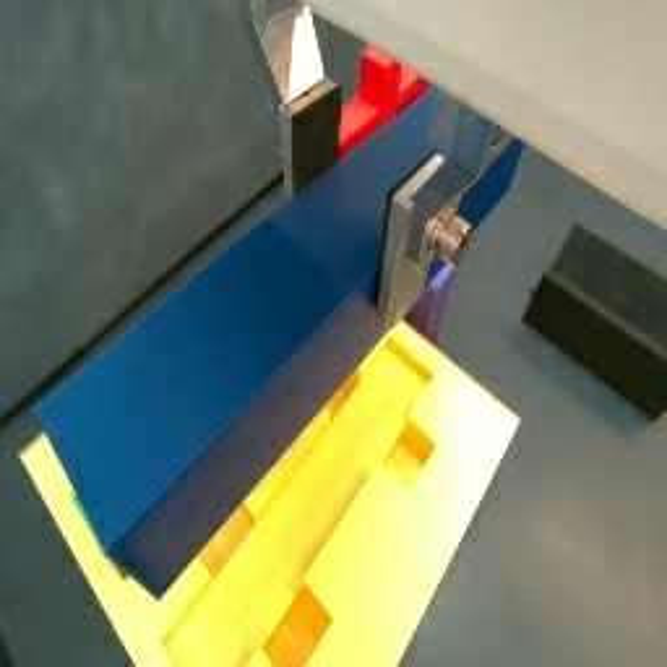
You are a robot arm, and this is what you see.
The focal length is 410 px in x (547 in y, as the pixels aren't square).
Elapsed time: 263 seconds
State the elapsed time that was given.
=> 263 seconds
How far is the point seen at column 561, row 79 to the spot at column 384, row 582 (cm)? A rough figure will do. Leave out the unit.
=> 21
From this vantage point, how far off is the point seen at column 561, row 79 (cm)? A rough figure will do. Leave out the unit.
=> 5
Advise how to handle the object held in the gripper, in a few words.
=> Grip firmly and keep it level.
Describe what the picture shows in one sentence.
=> A metal gripper holds a long blue block above a yellow board with recessed slots, with red, purple and black objects nearby.
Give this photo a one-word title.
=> Grasp
